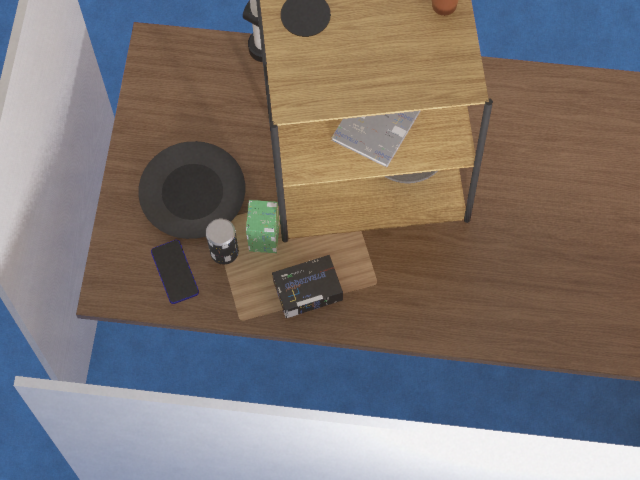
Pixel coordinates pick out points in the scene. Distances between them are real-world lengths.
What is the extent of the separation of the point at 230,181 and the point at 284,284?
0.308 m

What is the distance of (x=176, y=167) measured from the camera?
11.482ft

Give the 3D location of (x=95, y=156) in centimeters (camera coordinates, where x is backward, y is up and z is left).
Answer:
(-400.3, 22.5, 60.6)

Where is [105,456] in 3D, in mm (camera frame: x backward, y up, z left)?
(-3395, -495, 491)

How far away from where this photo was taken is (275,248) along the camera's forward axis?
11.117 feet

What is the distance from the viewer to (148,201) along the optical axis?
3458 millimetres

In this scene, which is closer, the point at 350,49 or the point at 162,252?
the point at 350,49

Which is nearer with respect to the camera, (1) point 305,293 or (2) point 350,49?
(2) point 350,49

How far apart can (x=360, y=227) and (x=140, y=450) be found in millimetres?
712

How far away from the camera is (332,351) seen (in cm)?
421.2

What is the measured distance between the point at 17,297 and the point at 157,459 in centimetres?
48.5

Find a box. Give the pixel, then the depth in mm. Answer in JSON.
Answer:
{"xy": [307, 286], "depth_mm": 3326}

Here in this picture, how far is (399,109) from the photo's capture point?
9.522ft

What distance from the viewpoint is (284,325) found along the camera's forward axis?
3.349 metres

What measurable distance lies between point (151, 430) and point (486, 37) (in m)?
1.997

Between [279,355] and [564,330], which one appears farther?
[279,355]

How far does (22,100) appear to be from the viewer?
10.584 feet

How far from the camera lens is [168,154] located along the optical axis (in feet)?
11.492
